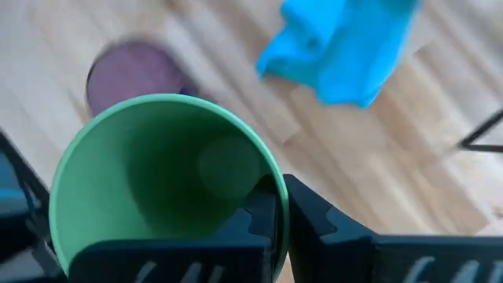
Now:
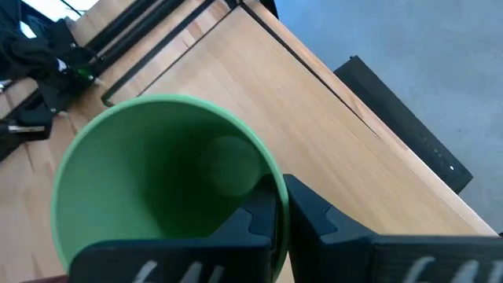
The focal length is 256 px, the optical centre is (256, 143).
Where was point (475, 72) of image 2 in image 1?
out of view
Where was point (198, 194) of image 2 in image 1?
moved
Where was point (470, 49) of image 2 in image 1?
out of view
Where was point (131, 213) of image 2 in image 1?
moved
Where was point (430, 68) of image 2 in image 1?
out of view
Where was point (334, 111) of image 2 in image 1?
out of view
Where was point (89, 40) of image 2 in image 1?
out of view
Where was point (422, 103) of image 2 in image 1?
out of view
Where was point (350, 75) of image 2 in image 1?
out of view
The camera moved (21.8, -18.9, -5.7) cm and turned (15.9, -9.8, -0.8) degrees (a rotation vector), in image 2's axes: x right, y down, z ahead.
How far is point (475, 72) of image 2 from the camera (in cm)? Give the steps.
In image 1: out of view, so can't triangulate
Estimated depth ~ 111.6 cm
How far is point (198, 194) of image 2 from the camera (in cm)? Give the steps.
In image 1: it moved, so can't triangulate
Estimated depth ~ 16.6 cm
